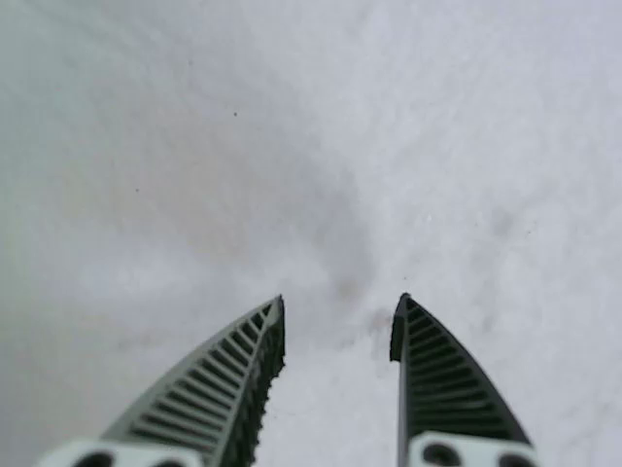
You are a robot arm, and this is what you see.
> please estimate depth for the point at column 441, row 261
Report lengths in mm. Leave out the unit.
133
> What distance separates the point at column 616, row 165 from the camera (mm)? Leave out the unit.
128
> How far is the point at column 540, row 55 to the point at column 105, row 390 (mm)? Leave out the unit.
164
